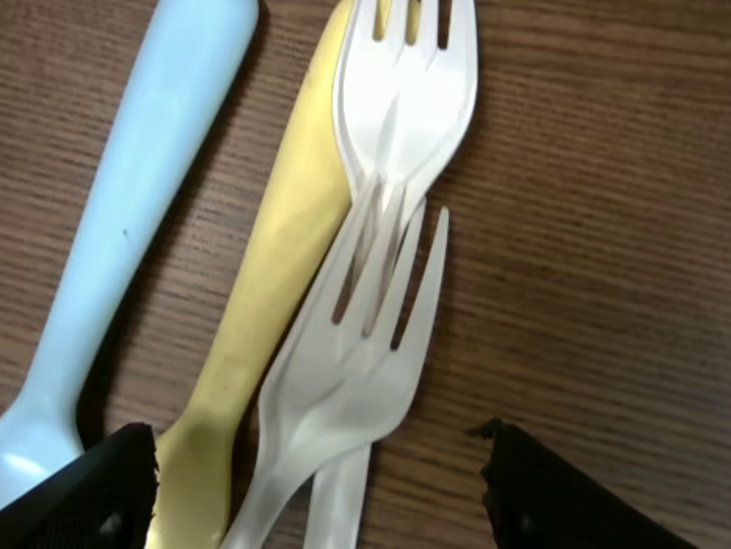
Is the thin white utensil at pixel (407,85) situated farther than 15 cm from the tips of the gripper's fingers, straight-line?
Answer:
no
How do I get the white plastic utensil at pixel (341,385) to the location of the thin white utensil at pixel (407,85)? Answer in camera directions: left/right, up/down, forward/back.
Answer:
right 1.3 cm, then up 6.2 cm, then back 0.6 cm
